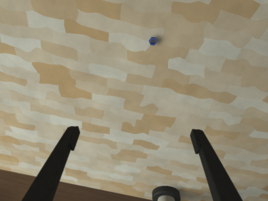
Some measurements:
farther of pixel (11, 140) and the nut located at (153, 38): Pixel (11, 140)
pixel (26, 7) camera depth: 29.3 cm
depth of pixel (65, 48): 32.6 cm
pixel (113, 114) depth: 39.9 cm
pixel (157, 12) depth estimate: 27.8 cm
